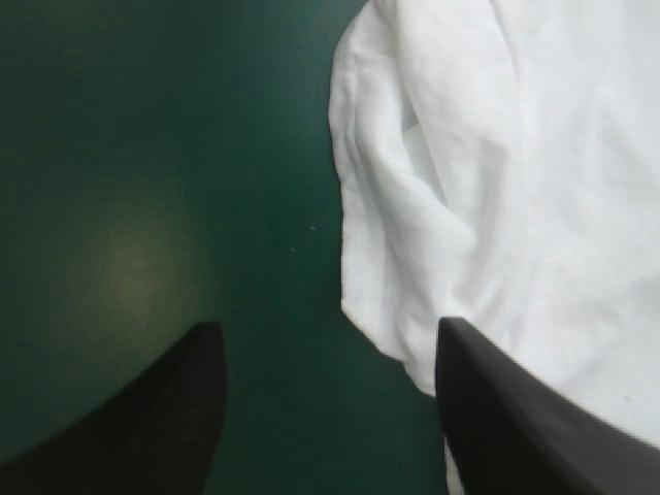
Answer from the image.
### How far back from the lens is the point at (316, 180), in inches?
8.8

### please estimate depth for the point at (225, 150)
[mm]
222

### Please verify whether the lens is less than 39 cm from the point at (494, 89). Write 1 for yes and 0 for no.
1

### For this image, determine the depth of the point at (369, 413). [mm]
230

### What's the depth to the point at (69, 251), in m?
0.228

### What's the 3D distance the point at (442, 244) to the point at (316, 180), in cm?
6.1

